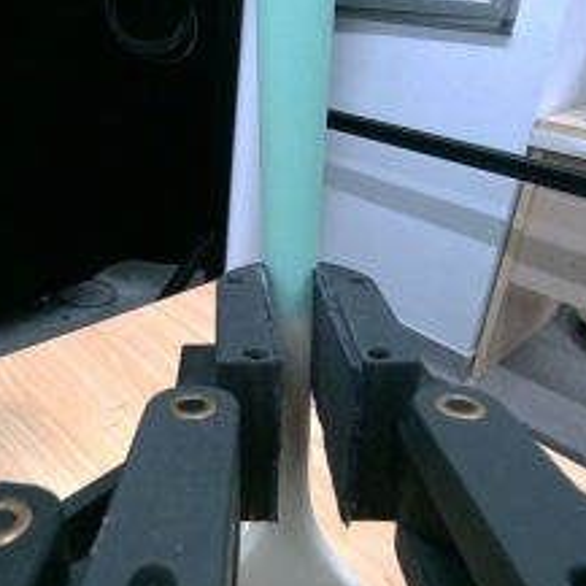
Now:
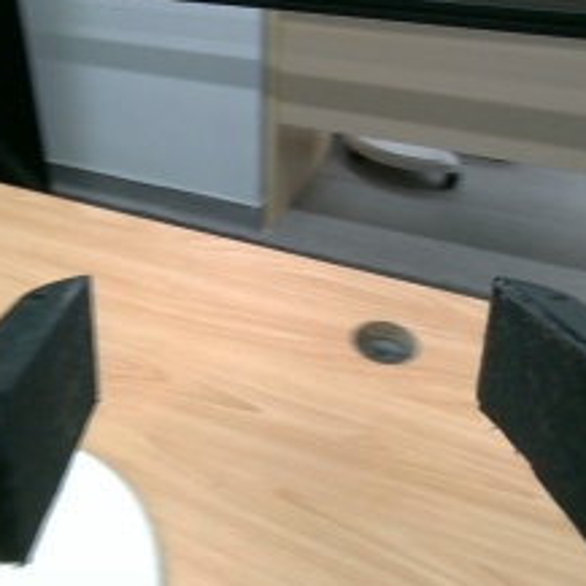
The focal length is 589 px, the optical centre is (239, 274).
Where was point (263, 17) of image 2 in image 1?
[519, 183]
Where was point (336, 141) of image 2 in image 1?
[563, 311]
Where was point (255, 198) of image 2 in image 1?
[468, 348]
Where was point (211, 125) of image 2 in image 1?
[440, 268]
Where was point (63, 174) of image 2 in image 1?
hidden
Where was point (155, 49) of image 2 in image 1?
[403, 190]
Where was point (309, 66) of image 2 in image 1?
[557, 235]
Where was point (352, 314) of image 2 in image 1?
out of view
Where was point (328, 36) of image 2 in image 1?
[584, 212]
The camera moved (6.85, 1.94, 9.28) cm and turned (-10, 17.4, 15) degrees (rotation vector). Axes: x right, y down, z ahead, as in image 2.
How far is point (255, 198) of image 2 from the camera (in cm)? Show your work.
In image 1: (468, 348)
Lens distortion: small
With the camera's turn undone = (468, 348) rotated by (10, -17.4, -15) degrees = (277, 209)
Parallax in x = 277 - 255 = 22 px
Pixels from centre = 277 - 239 = 38 px
Depth = (focal length × move right - pixels from centre × move ahead) / parallax = (589 × 6.85 - 38 × 9.28) / 22 = (4034.65 - 352.64) / 22 = 3682.01 / 22 = 167.4 cm
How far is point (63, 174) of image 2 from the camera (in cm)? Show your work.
In image 1: hidden, so can't triangulate
Depth by eye ≈ 185.4 cm
